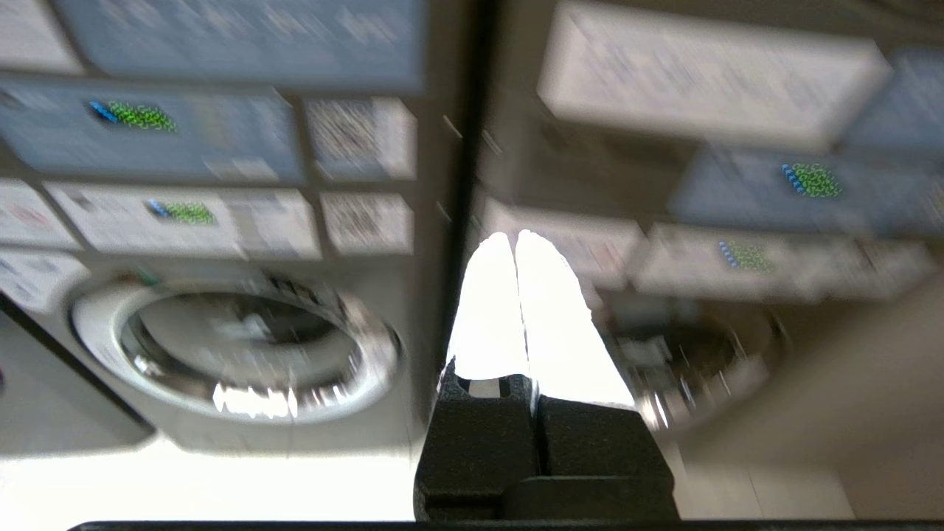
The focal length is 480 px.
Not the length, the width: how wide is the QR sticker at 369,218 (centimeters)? roughly 11.0 cm
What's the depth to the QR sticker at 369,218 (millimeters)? roughly 616 mm
